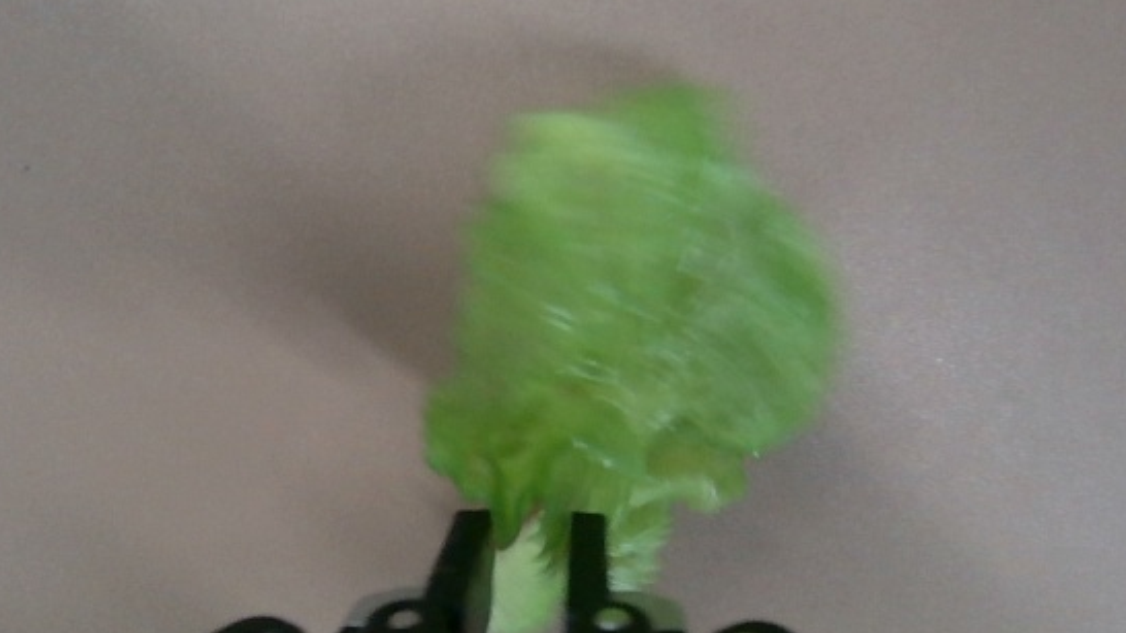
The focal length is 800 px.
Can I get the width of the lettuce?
106 millimeters
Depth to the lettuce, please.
175 millimeters
